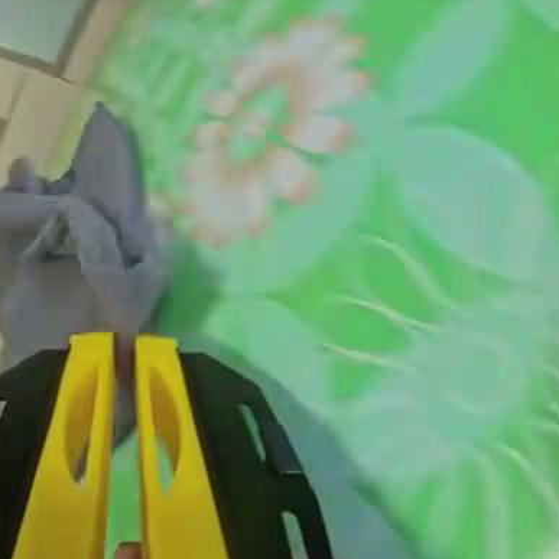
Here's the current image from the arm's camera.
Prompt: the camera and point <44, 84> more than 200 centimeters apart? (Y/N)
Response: N.

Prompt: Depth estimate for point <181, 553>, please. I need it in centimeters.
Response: 5.7 centimeters.

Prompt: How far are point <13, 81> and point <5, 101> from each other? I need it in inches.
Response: 2.4 inches.

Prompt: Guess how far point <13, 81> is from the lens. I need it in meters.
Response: 0.915 meters.

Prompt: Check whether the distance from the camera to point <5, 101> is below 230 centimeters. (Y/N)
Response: Y.

